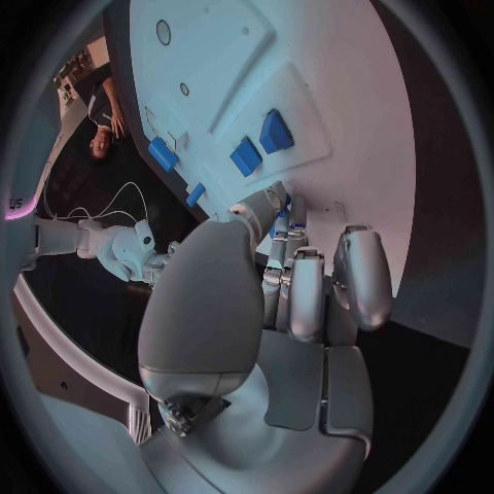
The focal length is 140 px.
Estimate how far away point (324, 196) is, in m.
0.108
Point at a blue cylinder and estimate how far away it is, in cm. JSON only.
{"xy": [200, 189], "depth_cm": 22.5}
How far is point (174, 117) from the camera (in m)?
0.139
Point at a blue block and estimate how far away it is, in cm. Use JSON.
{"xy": [246, 156], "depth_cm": 10.4}
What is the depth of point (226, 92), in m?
0.079
